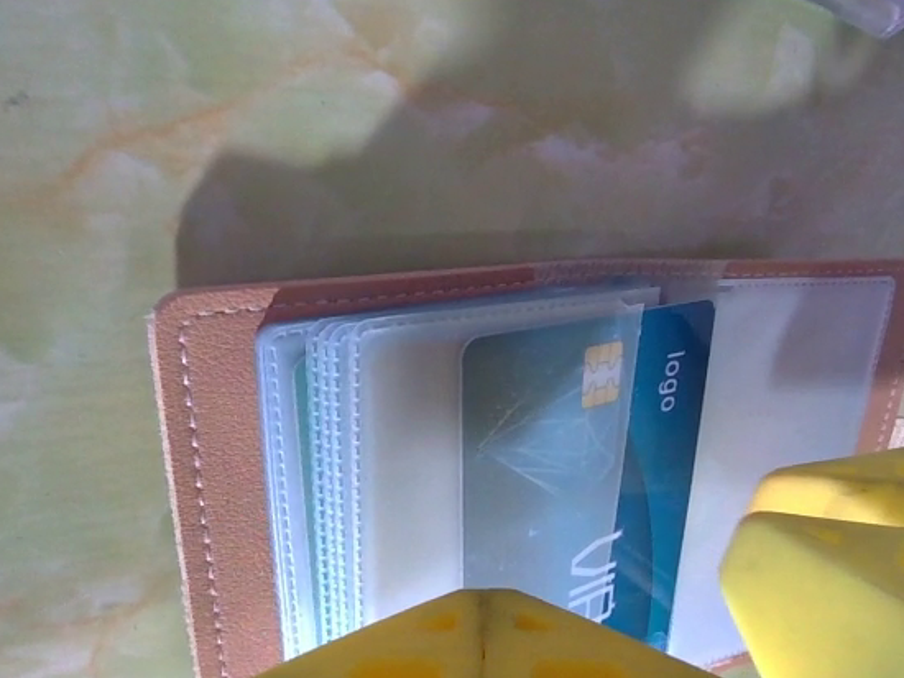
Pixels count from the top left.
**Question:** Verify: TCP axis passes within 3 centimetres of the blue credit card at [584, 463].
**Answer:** yes

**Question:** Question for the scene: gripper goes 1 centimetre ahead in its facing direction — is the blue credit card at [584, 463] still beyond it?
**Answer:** yes

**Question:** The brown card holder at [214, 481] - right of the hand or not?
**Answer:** no

